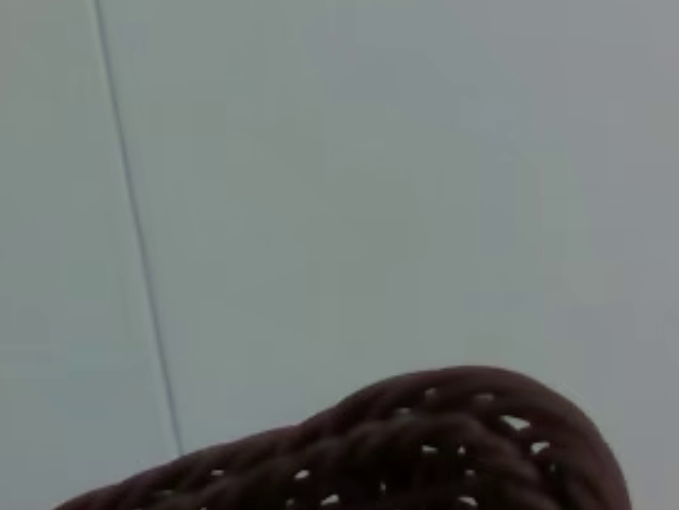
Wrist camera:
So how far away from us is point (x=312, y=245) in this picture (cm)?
About 61.6 centimetres.
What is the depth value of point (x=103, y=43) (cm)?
Approximately 65.9 centimetres.
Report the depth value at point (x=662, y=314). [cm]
I'd say 59.1 centimetres.
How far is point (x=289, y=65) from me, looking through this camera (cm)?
Close to 61.8 centimetres.
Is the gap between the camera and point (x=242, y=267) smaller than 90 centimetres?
Yes.
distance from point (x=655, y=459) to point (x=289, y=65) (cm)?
~21.2 centimetres
